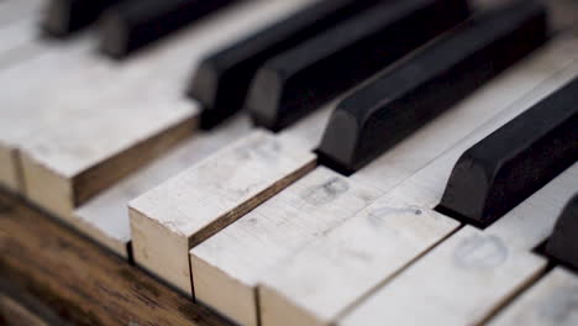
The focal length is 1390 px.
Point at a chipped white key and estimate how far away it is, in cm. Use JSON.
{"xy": [211, 199], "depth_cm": 37.3}
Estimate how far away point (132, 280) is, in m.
0.385
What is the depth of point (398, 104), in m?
0.390
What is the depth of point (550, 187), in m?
0.367
